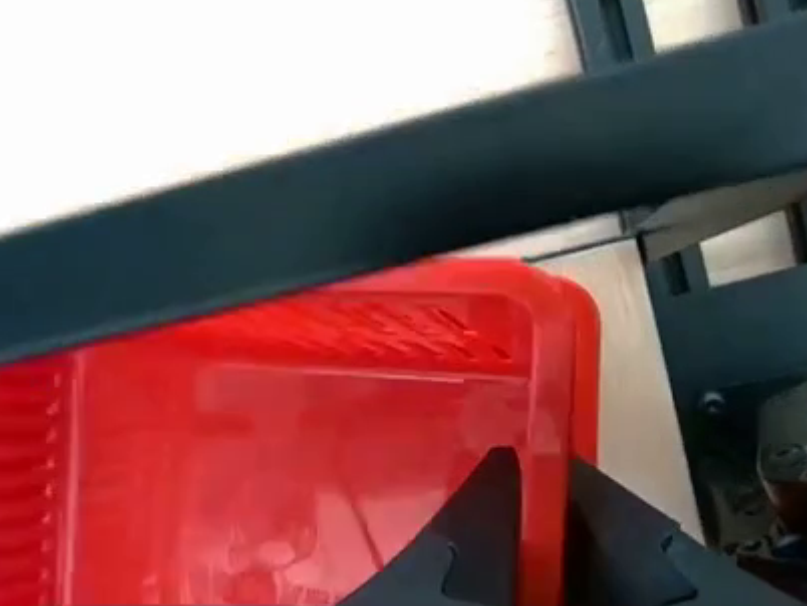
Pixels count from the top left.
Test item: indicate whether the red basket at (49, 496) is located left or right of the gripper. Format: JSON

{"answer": "left"}

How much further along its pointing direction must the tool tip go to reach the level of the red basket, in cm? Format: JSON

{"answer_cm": 6.0}

